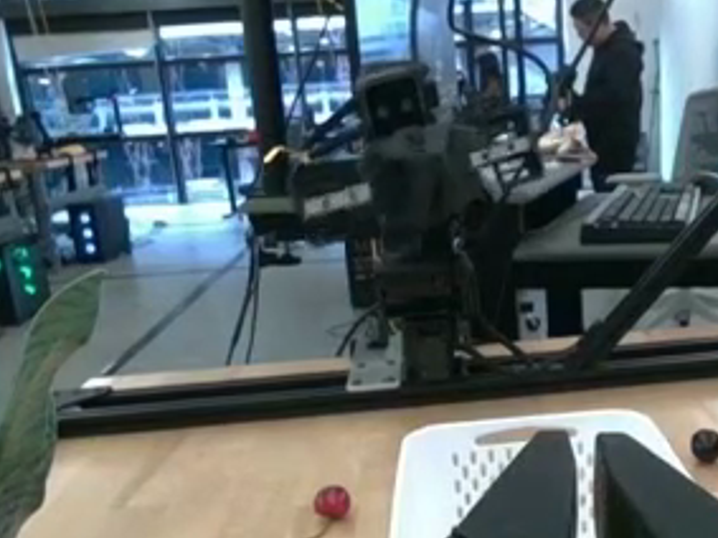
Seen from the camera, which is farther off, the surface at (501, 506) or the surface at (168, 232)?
the surface at (168, 232)
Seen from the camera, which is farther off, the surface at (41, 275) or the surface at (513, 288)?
the surface at (41, 275)
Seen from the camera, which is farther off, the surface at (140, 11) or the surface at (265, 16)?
the surface at (140, 11)
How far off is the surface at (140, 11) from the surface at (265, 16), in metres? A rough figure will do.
4.1 m
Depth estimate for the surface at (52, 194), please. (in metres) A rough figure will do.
5.0 m
